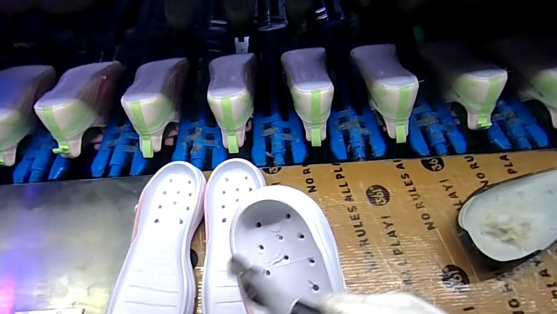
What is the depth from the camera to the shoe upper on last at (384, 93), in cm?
59.0
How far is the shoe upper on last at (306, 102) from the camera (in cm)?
59.6
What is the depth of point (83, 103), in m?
0.56
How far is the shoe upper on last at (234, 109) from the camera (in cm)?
59.8
